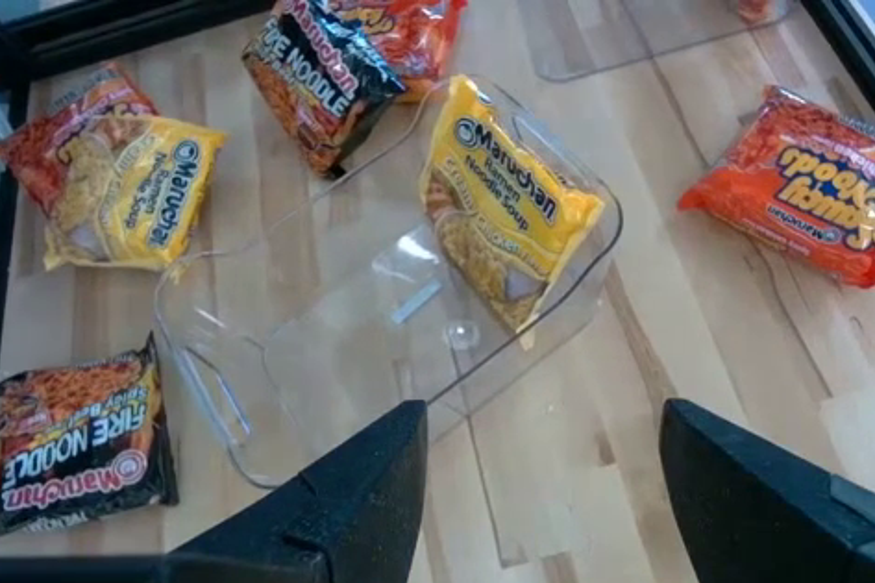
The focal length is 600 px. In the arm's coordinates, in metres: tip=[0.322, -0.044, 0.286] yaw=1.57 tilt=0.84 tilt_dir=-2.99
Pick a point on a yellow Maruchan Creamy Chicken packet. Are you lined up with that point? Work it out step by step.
Yellow Maruchan Creamy Chicken packet: pixel (511, 215)
Where the gripper would land if lowered straight down: (597, 568)
Gap right in the picture ≈ -0.036 m
Gap up in the picture ≈ 0.200 m
Picture right, in the arm's axes = (cos(yaw), sin(yaw)) = (cos(1.57), sin(1.57)) = (0.001, 1.000)
Picture up, in the arm's axes = (-sin(yaw), cos(yaw)) = (-1.000, 0.001)
Move = gap right · picture right + gap up · picture up = -0.036 · (0.001, 1.000) + 0.200 · (-1.000, 0.001) = (-0.200, -0.036) m
Goal = tip + move = (0.322, -0.044) + (-0.200, -0.036) = (0.122, -0.080) m
Length of the move = √((-0.200)² + (-0.036)²) = 0.203 m
Lined up (within 0.02 m)? 0.203 ≥ 0.02, so no
